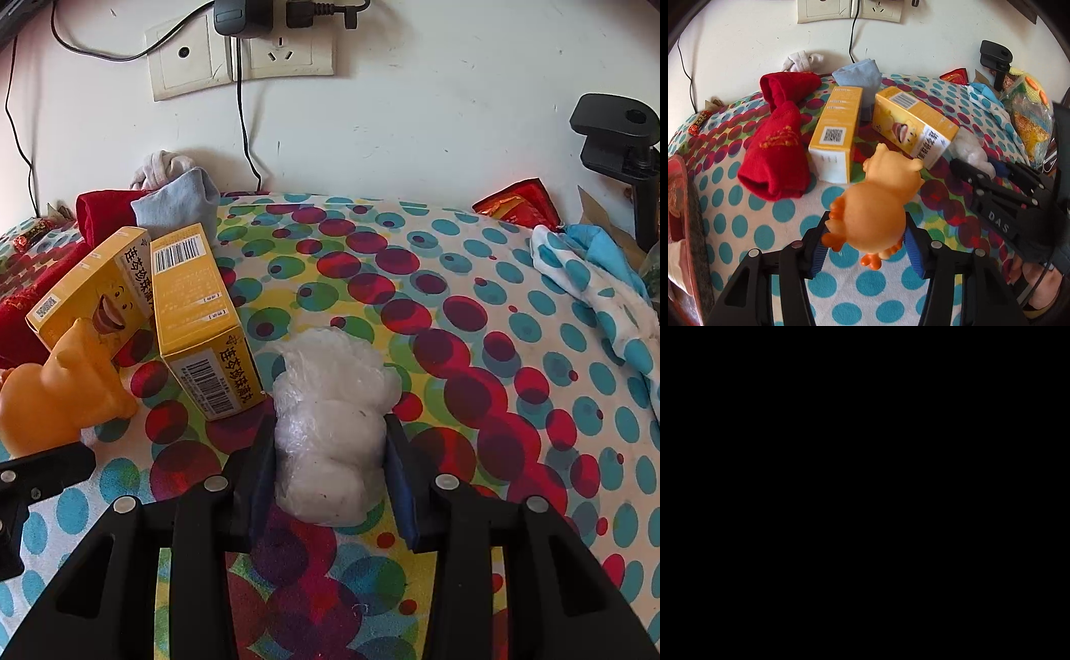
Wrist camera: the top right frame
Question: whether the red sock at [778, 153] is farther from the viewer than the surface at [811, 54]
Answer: No

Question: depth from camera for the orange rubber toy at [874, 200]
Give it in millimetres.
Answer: About 91 millimetres from the camera.

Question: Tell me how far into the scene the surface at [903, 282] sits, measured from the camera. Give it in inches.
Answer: Looks like 4.1 inches.

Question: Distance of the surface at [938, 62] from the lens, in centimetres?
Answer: Close to 24.8 centimetres.

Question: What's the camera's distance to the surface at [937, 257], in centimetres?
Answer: Estimated at 6.4 centimetres.

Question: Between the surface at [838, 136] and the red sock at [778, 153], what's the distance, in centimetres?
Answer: Roughly 4.3 centimetres.

